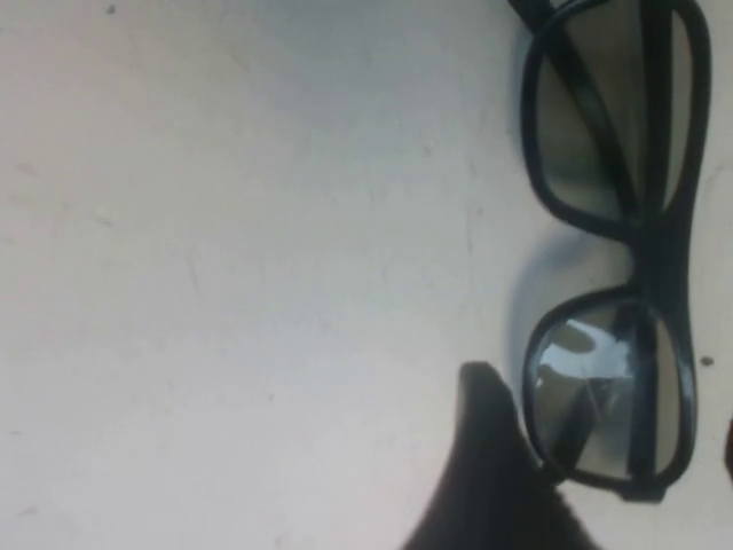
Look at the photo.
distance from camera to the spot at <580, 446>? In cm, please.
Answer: Approx. 22 centimetres
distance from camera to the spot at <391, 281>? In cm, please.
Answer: Approx. 20 centimetres
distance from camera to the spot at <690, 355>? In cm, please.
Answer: Approx. 21 centimetres
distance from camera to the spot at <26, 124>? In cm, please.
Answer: Approx. 19 centimetres
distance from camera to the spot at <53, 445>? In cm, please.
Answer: Approx. 21 centimetres
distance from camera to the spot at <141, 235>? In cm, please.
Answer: Approx. 20 centimetres
